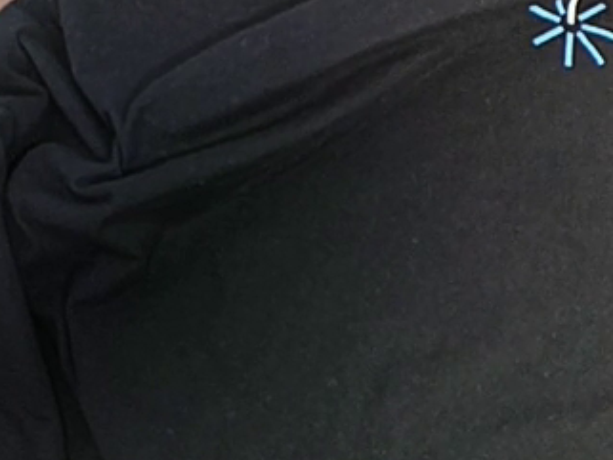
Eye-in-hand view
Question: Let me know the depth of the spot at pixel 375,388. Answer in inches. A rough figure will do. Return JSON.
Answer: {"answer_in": 10}

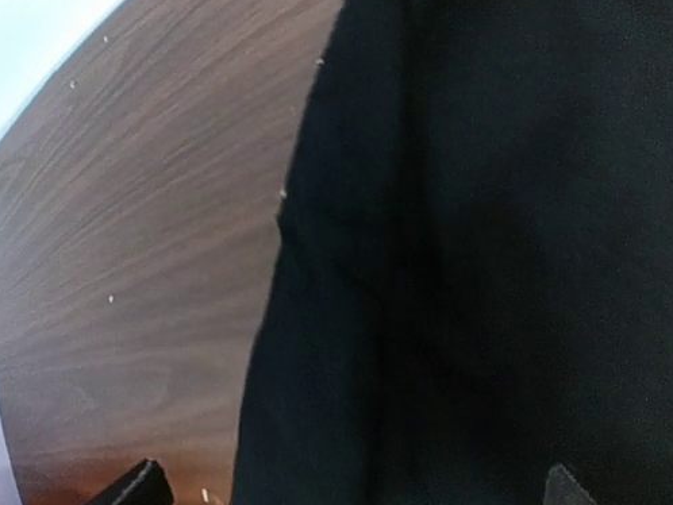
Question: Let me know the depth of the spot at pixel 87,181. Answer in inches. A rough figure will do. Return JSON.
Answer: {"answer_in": 9}

